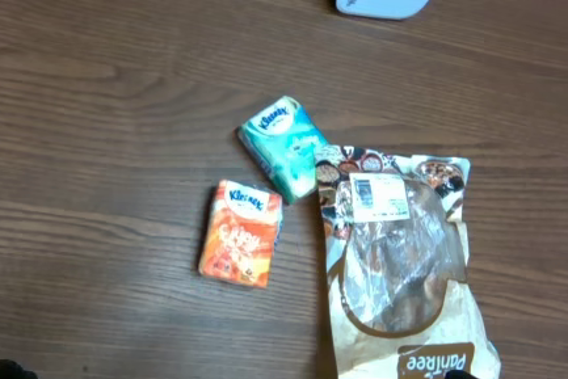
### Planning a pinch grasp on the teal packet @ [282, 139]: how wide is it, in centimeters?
approximately 5.5 cm

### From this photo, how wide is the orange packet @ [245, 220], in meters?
approximately 0.053 m

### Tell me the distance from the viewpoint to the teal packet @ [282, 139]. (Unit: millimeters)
approximately 338 mm

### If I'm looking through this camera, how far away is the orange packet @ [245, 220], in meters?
approximately 0.319 m

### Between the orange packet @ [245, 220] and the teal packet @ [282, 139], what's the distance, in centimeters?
approximately 7.4 cm

